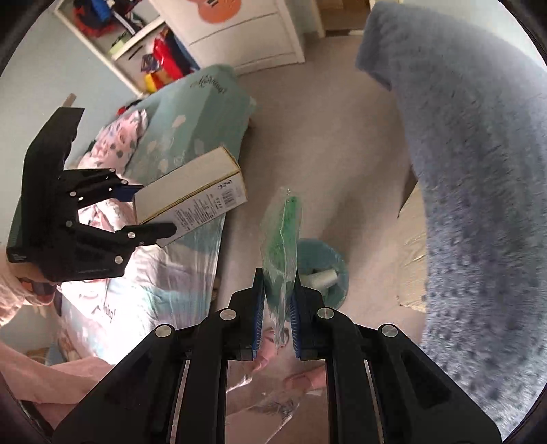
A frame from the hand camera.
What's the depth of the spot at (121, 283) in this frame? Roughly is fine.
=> About 53 centimeters from the camera.
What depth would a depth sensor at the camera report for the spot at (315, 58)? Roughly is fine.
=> 125 centimeters.
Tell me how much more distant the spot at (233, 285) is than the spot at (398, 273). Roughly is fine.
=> Around 21 centimeters deeper.
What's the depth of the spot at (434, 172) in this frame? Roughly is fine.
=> Maybe 18 centimeters.
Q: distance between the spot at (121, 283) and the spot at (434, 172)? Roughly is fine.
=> Looks like 81 centimeters.
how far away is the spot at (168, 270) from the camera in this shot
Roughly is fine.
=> The depth is 58 centimeters.
